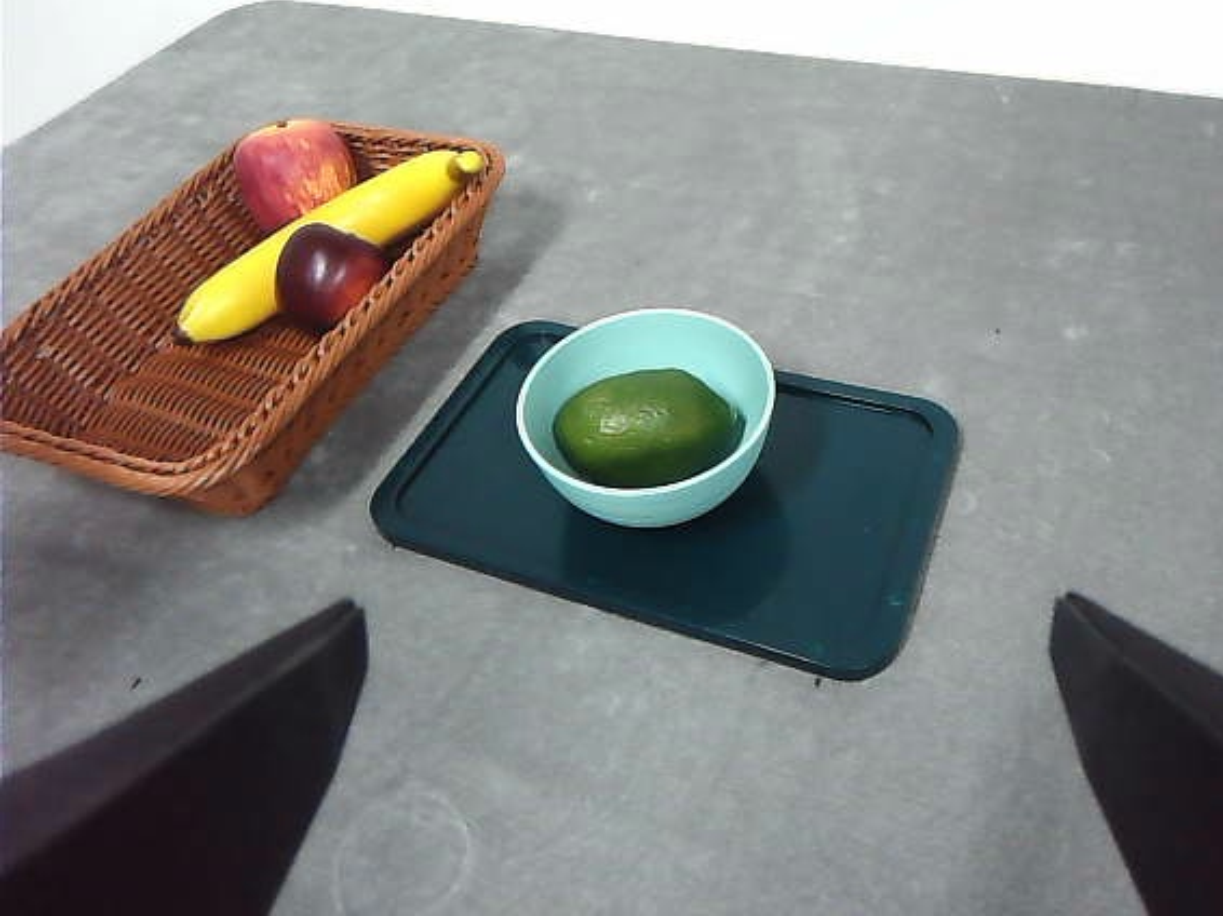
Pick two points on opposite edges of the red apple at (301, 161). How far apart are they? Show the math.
True size ≈ 7.0 cm
Edges: (240, 192), (342, 141)
Apparent size = √((342 - 240)² + (192 - 141)²) = 114 px
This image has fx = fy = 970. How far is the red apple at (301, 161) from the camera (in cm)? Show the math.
Depth = focal length · true size / apparent size = 970 · 7.0 / 114 = 59.6 cm
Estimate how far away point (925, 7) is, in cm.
73.5
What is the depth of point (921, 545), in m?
0.44
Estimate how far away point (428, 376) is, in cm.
56.2
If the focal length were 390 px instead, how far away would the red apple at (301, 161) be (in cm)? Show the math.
Depth = focal length · true size / apparent size = 390 · 7.0 / 114 = 23.9 cm
